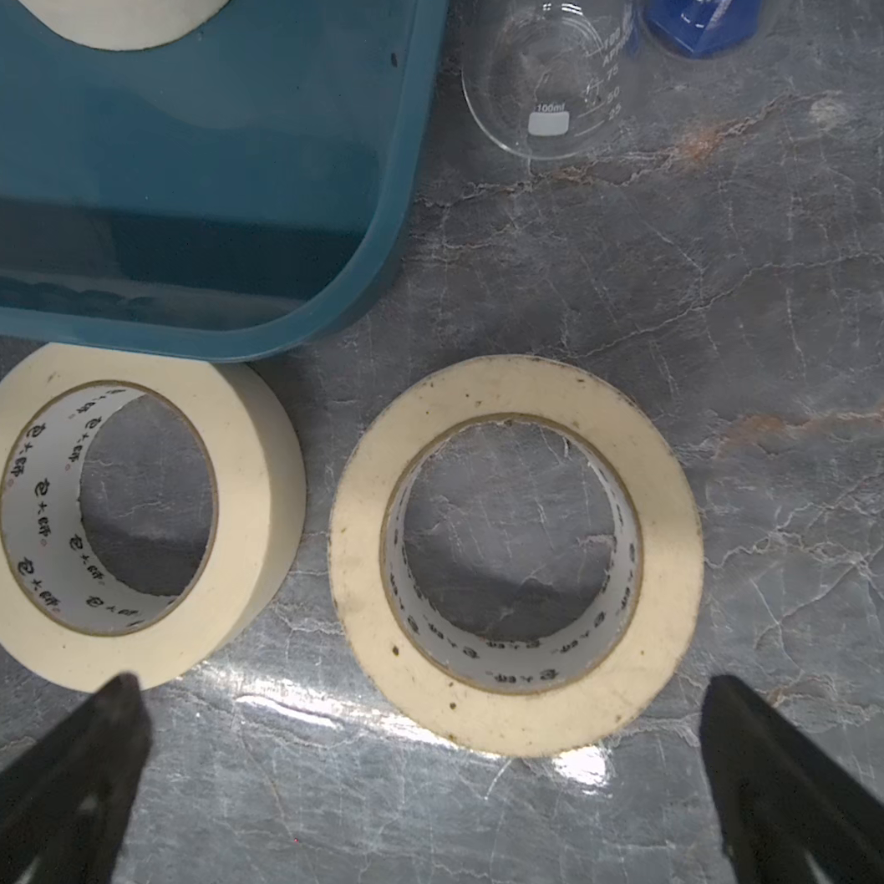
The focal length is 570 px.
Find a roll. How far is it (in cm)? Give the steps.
Position in the image: (525, 699)
Edge pixels: (329, 556), (702, 556)
Apparent span = 702 - 329 = 373 px
True span ≈ 11.4 cm
Distance from the camera = focal length × true span / apparent span = 570 × 11.4 / 373 = 17.4 cm
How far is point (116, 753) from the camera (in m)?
0.089
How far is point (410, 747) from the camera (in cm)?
21.2
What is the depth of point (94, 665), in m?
0.190
